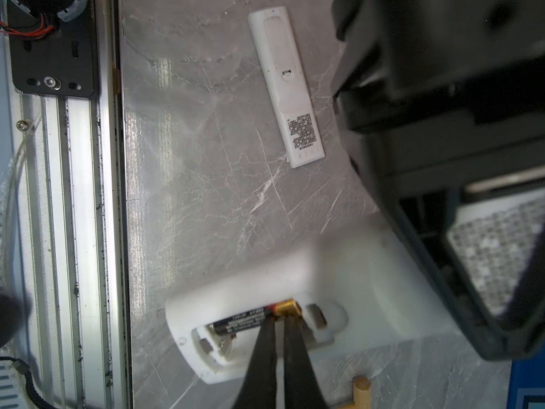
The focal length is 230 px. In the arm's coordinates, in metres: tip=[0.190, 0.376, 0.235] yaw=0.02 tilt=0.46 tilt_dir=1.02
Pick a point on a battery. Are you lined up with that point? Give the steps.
Battery: pixel (251, 318)
Going straight down, the gripper lands at: (238, 225)
Gap right in the image: about -0.011 m, after correcting for the viewing angle (in raw pixels, the point is right of the landing spot)
Gap up in the image: about 0.005 m, after correcting for the viewing angle (in raw pixels, the point is below the landing spot)
Image right, in the arm's axes = (cos(yaw), sin(yaw)) = (cos(0.02), sin(0.02)) = (1.000, 0.020)
Image up, in the arm's axes = (-sin(yaw), cos(yaw)) = (-0.020, 1.000)
Move = gap right * image right + gap up * image up = -0.011 * (1.000, 0.020) + 0.005 * (-0.020, 1.000) = (-0.011, 0.005) m
Goal = tip + move = (0.190, 0.376) + (-0.011, 0.005) = (0.179, 0.381) m
Distance to move = sqrt((-0.011)^2 + 0.005^2) = 0.012 m
Lined up (within 0.02 m)? 0.012 < 0.02, so yes
